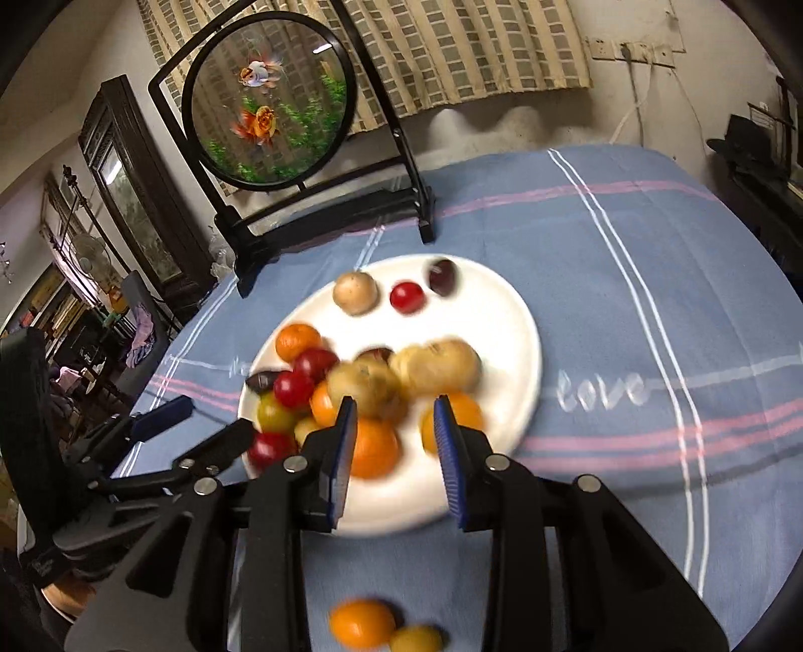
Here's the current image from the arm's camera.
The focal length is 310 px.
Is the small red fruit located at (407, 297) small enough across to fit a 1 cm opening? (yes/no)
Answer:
No
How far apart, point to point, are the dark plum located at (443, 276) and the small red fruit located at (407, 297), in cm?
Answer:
3.8 cm or so.
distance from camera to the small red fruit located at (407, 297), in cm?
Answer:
Close to 27.7 cm.
